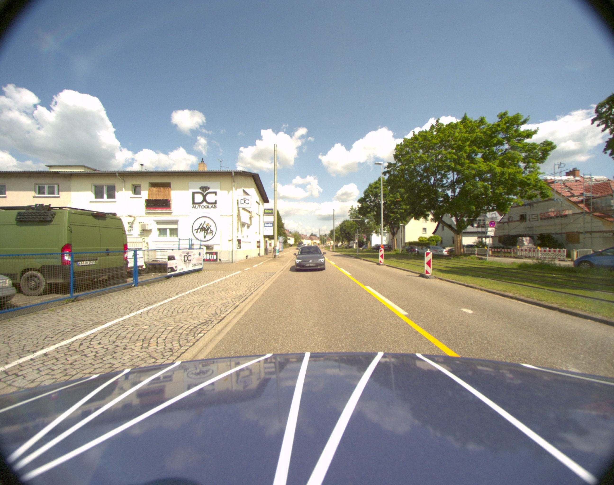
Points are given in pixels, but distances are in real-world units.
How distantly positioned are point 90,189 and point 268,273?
1711cm

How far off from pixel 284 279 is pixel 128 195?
15803 mm

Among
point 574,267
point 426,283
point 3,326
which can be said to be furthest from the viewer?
point 574,267

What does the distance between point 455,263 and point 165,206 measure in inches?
941

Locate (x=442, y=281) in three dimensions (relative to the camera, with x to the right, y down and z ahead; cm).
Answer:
(569, 155, 912)

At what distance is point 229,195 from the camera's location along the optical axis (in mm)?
17270

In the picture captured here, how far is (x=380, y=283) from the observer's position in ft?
28.9

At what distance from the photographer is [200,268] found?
11.8m

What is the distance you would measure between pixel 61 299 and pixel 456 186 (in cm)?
3335

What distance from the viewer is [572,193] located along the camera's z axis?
82.1 ft

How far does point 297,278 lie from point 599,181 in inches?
1640

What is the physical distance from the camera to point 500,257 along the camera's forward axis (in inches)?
1014

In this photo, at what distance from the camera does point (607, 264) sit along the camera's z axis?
11083 mm

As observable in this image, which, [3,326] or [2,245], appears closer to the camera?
[3,326]

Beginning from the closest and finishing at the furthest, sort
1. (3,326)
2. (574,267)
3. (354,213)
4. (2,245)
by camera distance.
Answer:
(3,326) → (2,245) → (574,267) → (354,213)

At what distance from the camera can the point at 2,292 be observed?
4.62 meters

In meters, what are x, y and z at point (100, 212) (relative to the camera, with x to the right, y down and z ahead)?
(-16.62, -2.58, 17.28)

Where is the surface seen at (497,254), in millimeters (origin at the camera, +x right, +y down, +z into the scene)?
(23855, 1232, 27116)

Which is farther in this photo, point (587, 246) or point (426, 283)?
point (587, 246)

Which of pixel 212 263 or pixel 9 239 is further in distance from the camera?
pixel 212 263

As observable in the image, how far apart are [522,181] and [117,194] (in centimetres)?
3211

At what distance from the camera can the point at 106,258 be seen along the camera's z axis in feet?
20.9

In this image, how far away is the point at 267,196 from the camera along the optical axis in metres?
27.1
